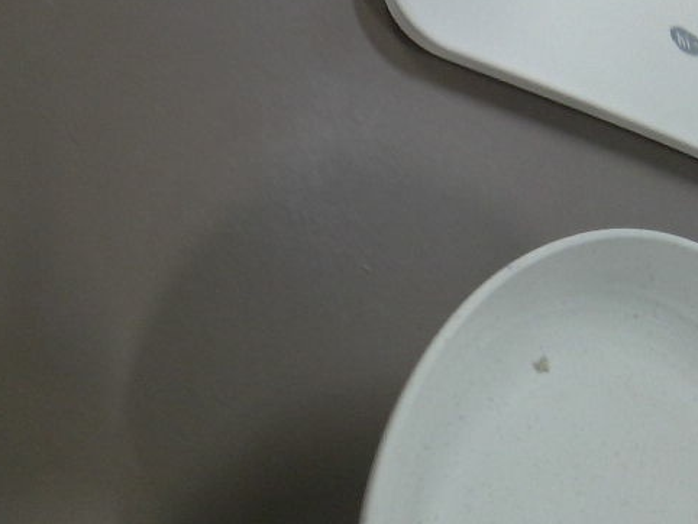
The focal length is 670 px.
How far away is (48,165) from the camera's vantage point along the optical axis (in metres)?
0.194

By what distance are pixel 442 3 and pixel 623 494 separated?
19.5 centimetres

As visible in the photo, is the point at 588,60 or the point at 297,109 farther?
the point at 588,60

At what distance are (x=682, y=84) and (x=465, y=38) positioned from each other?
0.134m

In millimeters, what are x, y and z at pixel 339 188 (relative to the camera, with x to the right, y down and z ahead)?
(-3, -26, 239)

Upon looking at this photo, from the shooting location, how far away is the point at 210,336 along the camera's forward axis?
8.05 inches

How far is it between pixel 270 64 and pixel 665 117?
0.201 metres

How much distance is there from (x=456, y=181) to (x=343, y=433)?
107 millimetres

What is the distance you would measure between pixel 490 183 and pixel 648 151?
9.9cm

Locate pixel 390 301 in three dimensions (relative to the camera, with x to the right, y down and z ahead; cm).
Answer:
(1.4, 1.4, 23.7)

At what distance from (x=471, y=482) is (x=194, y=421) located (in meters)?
0.080

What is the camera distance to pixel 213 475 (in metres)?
0.195

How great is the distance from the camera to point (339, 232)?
23.4 cm

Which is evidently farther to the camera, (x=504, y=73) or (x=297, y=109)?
(x=504, y=73)

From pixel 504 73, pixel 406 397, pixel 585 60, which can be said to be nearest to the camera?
pixel 406 397

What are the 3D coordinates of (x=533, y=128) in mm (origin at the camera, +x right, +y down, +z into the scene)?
(78, -57, 290)

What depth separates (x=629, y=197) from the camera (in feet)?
1.006

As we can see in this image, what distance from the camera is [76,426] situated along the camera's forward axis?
0.594 ft

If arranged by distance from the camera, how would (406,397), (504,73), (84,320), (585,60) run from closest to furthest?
(406,397) < (84,320) < (504,73) < (585,60)

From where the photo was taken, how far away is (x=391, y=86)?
0.260 meters

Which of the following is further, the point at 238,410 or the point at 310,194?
the point at 310,194

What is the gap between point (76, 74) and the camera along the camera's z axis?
0.669 ft

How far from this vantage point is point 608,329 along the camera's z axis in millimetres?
216
